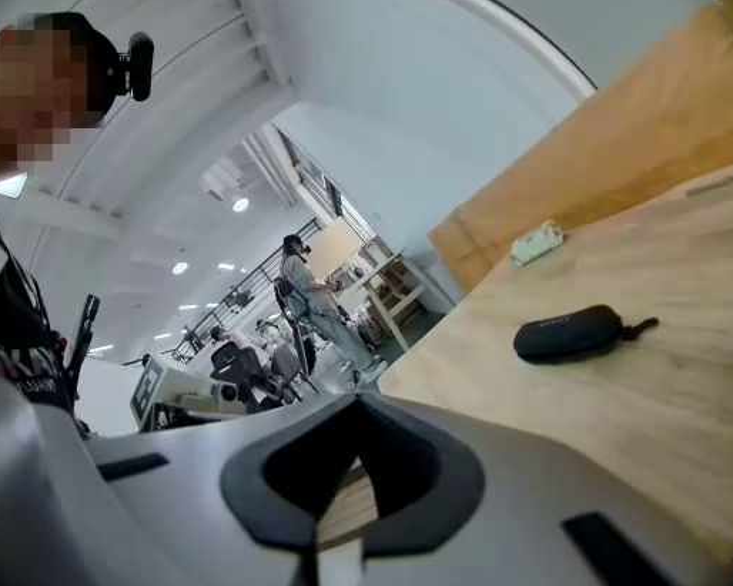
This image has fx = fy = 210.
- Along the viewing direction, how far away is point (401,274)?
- 2448 mm
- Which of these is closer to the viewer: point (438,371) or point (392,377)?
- Point (438,371)
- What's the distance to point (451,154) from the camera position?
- 826 mm
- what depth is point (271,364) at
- 2120 mm
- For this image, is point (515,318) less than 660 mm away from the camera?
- Yes
